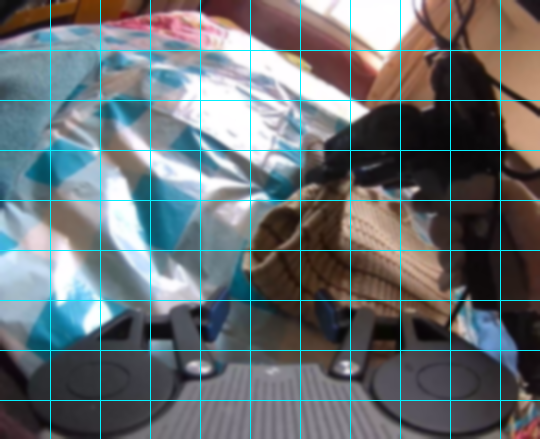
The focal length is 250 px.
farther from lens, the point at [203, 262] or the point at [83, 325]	The point at [203, 262]
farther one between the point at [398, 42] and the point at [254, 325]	The point at [398, 42]
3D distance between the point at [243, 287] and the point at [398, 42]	232.5 centimetres
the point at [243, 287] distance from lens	19.6 centimetres
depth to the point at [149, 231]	16.7 centimetres
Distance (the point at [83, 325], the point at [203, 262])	10.3 centimetres
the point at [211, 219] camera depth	20.5 centimetres
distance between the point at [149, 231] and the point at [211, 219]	5.5 centimetres
